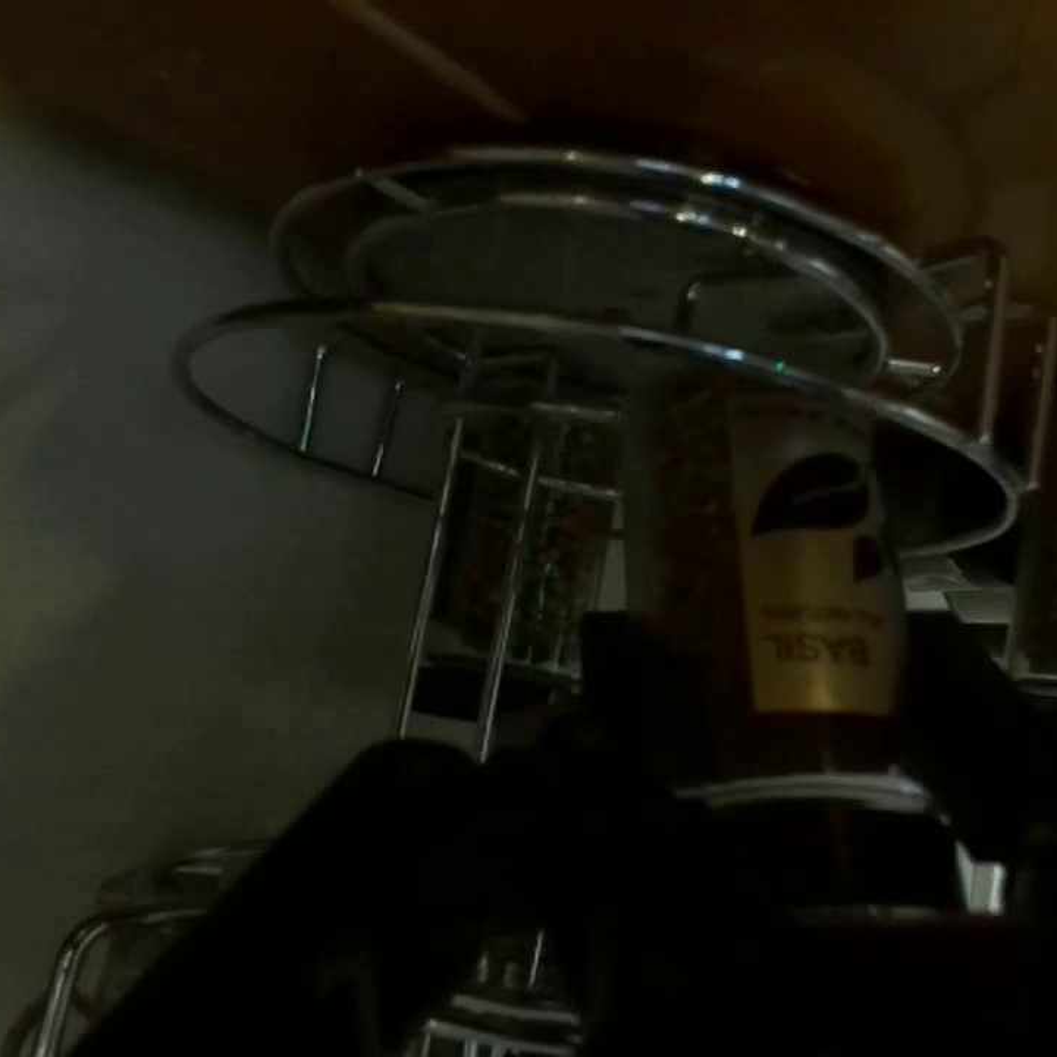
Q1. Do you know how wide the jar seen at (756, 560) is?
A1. 1.5 inches.

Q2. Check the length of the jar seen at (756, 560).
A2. 2.3 inches.

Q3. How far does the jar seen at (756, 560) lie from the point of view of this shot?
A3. 5.9 inches.

